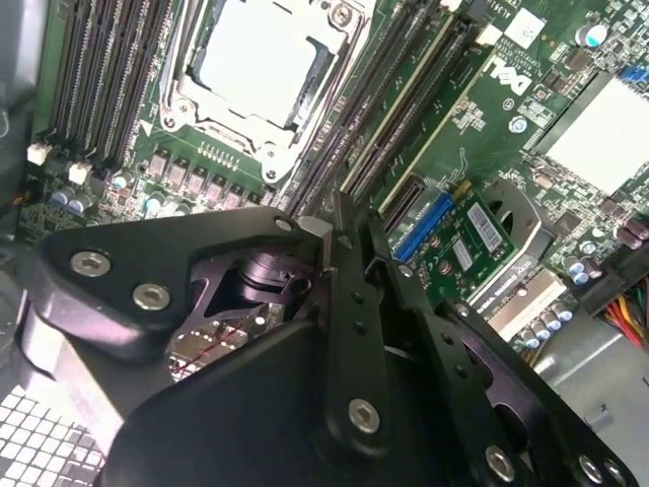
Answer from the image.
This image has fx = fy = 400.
* **sensor-to-surface at column 351, row 247 distance:** 12.8 cm
* **closer one (the surface at column 367, row 235, the surface at column 538, row 118):** The surface at column 367, row 235
* **the surface at column 350, row 80 range from camera:** 18.4 cm
* **d_depth(the surface at column 56, row 224, the surface at column 371, row 116):** 4.4 cm
* **the surface at column 341, row 22 z distance from camera:** 16.9 cm
* **real distance the surface at column 538, row 118 to the surface at column 350, row 80:** 9.2 cm
